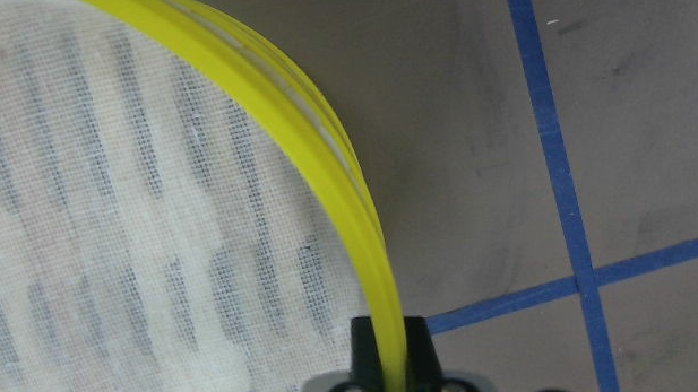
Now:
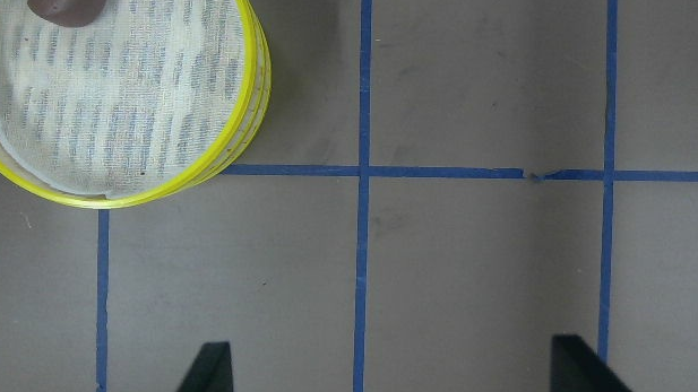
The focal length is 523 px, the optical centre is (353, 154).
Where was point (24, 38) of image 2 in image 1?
out of view
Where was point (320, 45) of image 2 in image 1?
[437, 71]
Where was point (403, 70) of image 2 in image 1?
[618, 66]
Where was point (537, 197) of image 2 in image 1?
out of view
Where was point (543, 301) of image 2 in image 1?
out of view
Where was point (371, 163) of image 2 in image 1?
[596, 261]
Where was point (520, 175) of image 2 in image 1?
out of view
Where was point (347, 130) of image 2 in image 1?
[536, 217]
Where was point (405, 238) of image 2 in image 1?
[688, 369]
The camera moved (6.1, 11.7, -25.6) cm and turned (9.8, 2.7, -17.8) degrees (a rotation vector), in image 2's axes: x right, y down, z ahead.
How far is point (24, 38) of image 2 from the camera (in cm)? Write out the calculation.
Match in image 1: out of view, so can't triangulate
Depth by eye ≈ 40.4 cm
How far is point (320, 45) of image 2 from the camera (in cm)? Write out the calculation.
Match in image 1: (437, 71)
Lens distortion: small
With the camera's turn undone = (437, 71) rotated by (-9.8, -2.7, 17.8) degrees = (419, 185)
Parallax in y = 185 - 45 = 140 px
Pixels from centre = 185 - 154 = 31 px
Depth = (focal length × move down - pixels from centre × move ahead) / parallax = (523 × 11.7 - 31 × (-25.6)) / 140 = (6119.1 - (-793.6)) / 140 = 6912.7 / 140 = 49.4 cm
